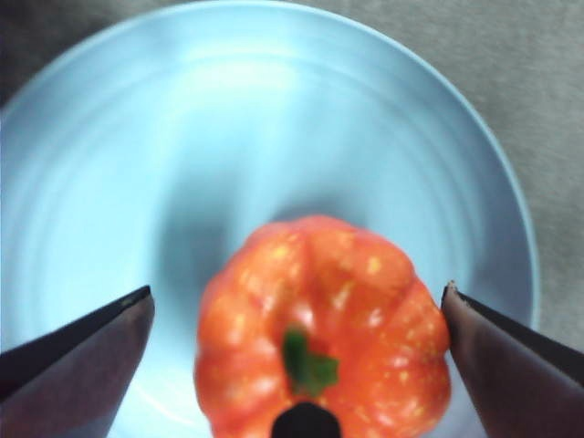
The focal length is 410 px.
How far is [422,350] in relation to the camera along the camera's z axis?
10.8 cm

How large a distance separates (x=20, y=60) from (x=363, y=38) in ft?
0.445

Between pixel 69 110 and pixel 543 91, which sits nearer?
pixel 69 110

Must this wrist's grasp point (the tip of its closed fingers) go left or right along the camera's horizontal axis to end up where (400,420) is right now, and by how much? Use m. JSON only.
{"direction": "right", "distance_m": 0.026}

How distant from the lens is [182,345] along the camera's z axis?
0.157 meters

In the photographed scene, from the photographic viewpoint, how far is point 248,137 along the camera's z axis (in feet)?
0.538

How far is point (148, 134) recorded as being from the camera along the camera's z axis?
16.0cm

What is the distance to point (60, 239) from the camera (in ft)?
0.510

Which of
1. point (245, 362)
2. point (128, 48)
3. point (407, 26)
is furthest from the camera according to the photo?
point (407, 26)

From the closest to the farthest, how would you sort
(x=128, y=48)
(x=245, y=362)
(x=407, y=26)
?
(x=245, y=362), (x=128, y=48), (x=407, y=26)

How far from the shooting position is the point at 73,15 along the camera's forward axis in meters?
0.167

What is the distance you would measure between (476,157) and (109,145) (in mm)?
138

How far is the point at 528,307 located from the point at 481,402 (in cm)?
4.9

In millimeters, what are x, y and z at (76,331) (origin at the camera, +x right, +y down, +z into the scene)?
(-52, 27, 96)

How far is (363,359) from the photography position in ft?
0.349

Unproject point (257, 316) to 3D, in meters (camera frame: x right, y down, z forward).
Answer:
(-0.011, 0.025, 0.106)

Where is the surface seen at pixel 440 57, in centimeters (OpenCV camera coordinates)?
(6.0, -6.9, 17.6)

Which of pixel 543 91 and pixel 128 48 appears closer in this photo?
pixel 128 48

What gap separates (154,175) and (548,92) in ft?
0.554

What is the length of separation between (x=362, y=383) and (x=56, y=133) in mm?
134

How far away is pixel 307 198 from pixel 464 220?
0.061 meters

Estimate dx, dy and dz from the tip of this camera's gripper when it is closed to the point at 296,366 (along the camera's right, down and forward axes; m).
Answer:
(-0.001, 0.011, -0.031)

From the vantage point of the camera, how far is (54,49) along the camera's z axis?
0.166 metres

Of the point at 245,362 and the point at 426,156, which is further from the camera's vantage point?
the point at 426,156

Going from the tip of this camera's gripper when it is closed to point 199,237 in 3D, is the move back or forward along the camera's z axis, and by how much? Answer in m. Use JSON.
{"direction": "forward", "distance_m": 0.027}

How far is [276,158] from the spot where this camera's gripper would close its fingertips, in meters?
0.059

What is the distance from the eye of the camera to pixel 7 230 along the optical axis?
0.485 feet
